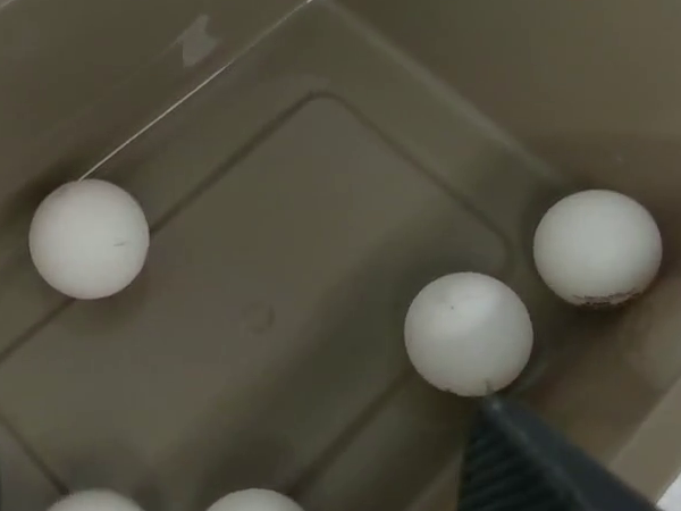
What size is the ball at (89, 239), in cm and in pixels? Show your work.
True span ≈ 3.9 cm
Opposite edges: (28, 239), (149, 239)
Apparent span = 149 − 28 = 121 px
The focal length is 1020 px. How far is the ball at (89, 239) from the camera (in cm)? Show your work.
Depth = focal length × true span / apparent span = 1020 × 3.9 / 121 = 32.9 cm
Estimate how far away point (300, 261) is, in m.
0.363
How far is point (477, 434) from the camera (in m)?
0.110
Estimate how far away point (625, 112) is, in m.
0.351
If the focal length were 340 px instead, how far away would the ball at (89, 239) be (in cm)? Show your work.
Depth = focal length × true span / apparent span = 340 × 3.9 / 121 = 11.0 cm
